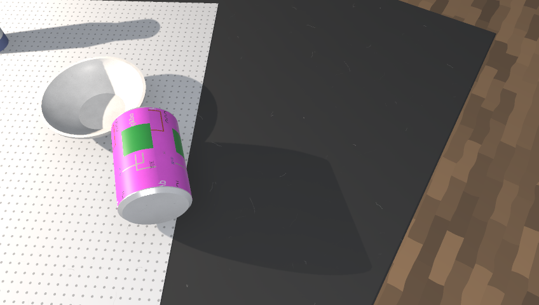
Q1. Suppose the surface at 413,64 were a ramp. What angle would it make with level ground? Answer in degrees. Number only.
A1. 0

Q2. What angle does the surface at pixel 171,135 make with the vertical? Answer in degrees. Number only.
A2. 34

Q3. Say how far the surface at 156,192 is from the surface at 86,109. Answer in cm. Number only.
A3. 21.3

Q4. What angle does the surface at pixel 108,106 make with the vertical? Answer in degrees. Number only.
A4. 90

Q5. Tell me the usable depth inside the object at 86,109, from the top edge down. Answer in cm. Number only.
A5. 3.2

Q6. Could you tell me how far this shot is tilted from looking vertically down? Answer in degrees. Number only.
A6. 33

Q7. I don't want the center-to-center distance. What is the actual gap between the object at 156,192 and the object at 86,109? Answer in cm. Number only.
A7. 0.7

